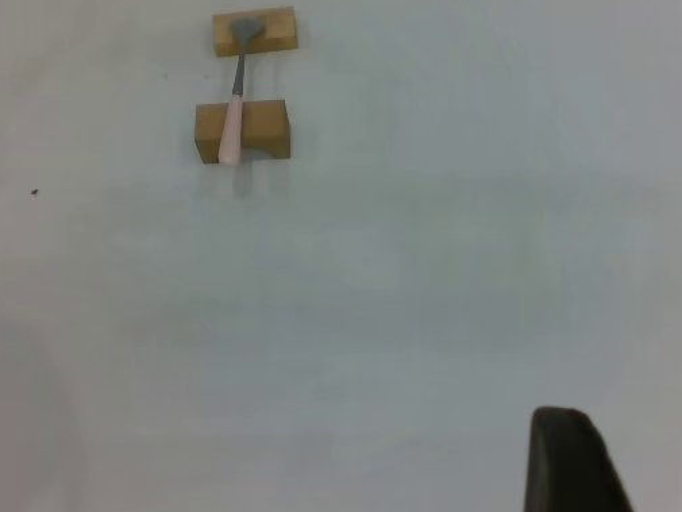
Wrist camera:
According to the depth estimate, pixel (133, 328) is 0.544m from the camera.
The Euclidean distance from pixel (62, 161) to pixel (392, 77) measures 0.257m.
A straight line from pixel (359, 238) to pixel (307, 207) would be 0.046m long.
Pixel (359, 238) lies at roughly 0.572m from the camera.
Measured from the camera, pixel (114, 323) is 0.547m away.
